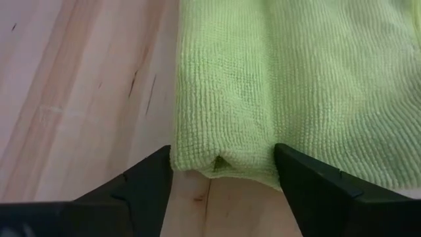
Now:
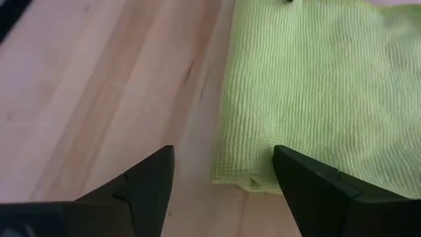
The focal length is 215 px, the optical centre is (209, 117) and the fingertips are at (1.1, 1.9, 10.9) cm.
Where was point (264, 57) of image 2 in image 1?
[218, 25]
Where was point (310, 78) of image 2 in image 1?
[267, 47]
